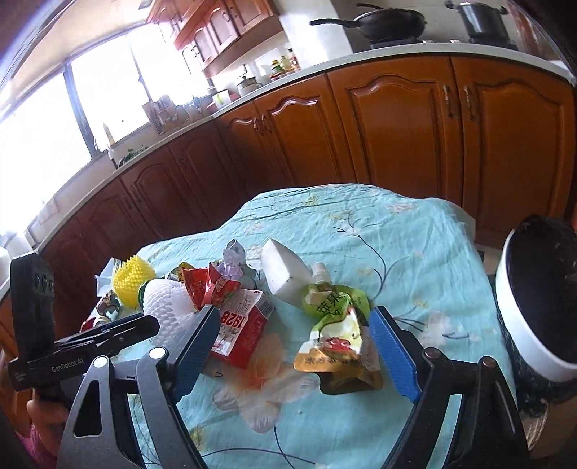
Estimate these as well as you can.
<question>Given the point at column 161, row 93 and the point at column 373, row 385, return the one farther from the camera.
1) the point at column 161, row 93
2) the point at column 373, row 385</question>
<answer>1</answer>
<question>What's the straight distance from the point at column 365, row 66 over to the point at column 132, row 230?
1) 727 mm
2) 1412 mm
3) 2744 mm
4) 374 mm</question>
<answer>2</answer>
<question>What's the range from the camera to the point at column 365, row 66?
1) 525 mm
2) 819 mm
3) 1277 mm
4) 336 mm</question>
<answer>1</answer>
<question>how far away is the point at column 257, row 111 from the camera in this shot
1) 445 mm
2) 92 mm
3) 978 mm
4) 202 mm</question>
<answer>3</answer>
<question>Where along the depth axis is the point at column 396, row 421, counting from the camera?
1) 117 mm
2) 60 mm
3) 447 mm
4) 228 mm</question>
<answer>1</answer>
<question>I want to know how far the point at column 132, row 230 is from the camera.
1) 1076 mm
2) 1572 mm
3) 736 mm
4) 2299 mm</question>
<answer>1</answer>
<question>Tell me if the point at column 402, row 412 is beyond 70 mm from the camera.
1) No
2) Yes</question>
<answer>2</answer>
